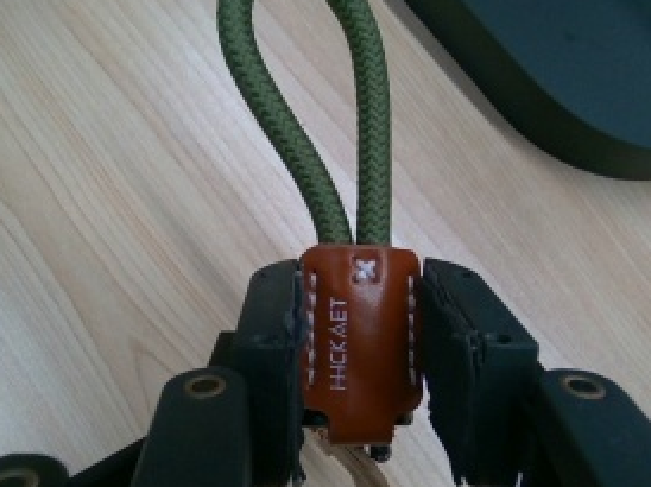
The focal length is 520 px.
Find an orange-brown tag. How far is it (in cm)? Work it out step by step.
Location: (362, 378)
Endpoints: (361, 245), (361, 443)
Size in the image = 443 - 245 = 198 px
True size ≈ 3.7 cm
Distance from the camera = focal length × true size / size in the image = 520 × 3.7 / 198 = 9.7 cm
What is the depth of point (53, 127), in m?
0.217
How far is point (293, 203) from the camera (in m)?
0.215
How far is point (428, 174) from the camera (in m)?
0.220
